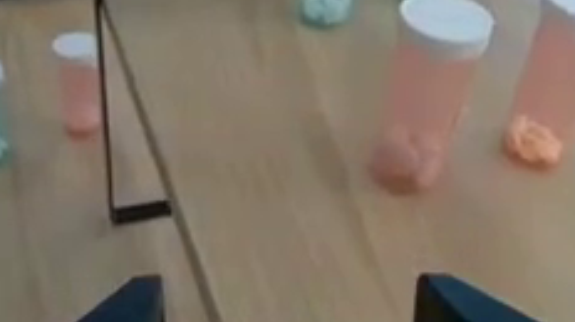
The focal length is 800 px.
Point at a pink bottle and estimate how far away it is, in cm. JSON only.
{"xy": [444, 23], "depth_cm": 22.9}
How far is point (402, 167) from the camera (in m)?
0.260
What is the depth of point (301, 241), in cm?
24.6
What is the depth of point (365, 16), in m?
0.347
